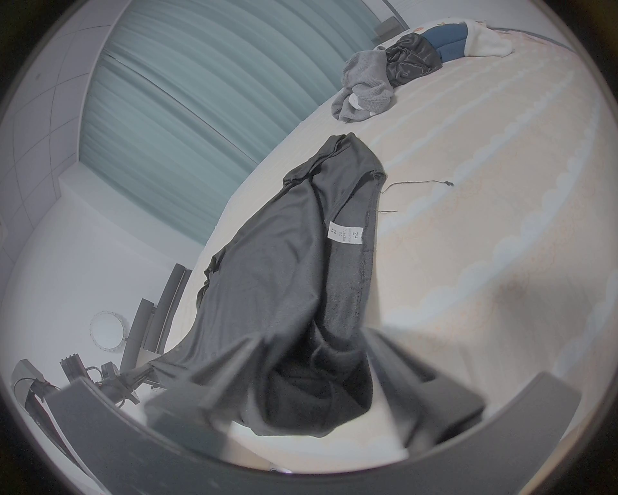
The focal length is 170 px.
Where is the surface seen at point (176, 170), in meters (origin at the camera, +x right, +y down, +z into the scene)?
(-1.455, -0.852, 1.433)

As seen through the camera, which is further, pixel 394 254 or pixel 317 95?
pixel 317 95

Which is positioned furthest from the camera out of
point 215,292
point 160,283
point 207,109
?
point 160,283

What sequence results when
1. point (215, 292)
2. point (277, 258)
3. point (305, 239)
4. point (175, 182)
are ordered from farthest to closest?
point (175, 182) → point (215, 292) → point (277, 258) → point (305, 239)

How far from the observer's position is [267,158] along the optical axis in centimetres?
107.4

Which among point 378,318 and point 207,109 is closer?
point 378,318

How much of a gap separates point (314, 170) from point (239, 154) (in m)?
1.498

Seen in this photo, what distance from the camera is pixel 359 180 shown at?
0.180 m

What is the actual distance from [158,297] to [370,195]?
2.786 metres

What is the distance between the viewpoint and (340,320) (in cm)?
11.6

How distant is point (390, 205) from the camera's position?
147 millimetres

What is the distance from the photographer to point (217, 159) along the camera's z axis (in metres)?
1.407

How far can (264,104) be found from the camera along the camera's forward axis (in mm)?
1086

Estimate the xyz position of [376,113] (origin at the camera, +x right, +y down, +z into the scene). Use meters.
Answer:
(0.135, -0.266, 0.261)

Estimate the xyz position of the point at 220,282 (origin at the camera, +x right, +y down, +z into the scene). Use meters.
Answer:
(-0.209, 0.083, 0.366)

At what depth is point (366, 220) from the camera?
15.6cm

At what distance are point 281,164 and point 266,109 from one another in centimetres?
102.9

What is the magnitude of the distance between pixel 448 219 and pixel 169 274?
9.615ft

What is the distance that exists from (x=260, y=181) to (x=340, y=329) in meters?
0.707

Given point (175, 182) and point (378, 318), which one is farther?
point (175, 182)

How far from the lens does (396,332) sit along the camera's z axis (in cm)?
9.3

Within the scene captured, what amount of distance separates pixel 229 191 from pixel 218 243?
131.3cm

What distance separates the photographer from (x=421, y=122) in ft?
0.541
